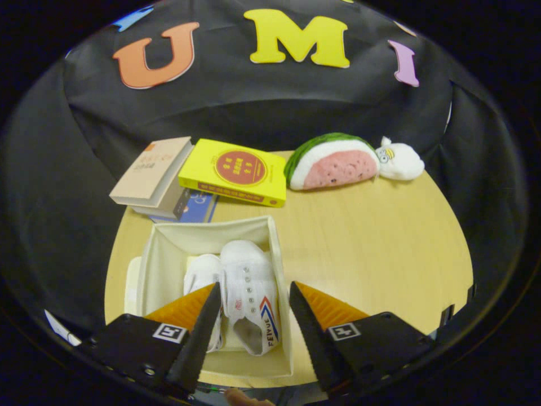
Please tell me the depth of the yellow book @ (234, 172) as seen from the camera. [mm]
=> 436 mm.
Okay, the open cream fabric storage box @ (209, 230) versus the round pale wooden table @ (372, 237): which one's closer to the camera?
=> The open cream fabric storage box.
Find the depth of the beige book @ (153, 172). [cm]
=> 39 cm.
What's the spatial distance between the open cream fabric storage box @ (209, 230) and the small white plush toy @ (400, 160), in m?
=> 0.59 m.
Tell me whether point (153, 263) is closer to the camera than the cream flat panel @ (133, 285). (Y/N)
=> Y.
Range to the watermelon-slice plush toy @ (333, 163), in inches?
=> 17 in.
